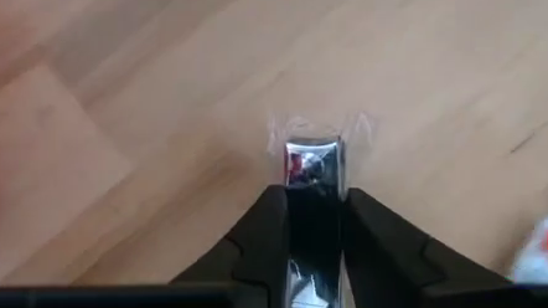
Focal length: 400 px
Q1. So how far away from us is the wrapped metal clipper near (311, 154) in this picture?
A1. It's about 9.9 cm away.

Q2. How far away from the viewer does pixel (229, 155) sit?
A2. Around 11.8 cm.

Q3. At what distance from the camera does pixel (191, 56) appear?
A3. It's 11.7 cm away.

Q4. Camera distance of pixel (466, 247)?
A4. The camera is 12.4 cm from pixel (466, 247).

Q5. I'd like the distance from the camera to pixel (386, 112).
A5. I'd estimate 12.3 cm.

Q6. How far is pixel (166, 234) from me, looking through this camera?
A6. That's 11.5 cm.

